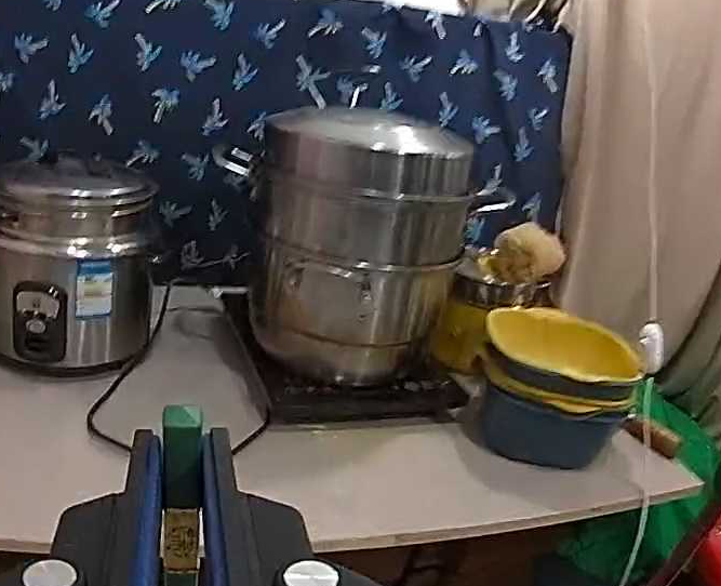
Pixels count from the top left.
The spot at <11, 88> is at a depth of 89.9 centimetres.
Relative to the camera, the spot at <325, 178> sits at a depth of 75.6 centimetres.
Relative to the camera, the spot at <535, 89> sits at a depth of 114.5 centimetres.
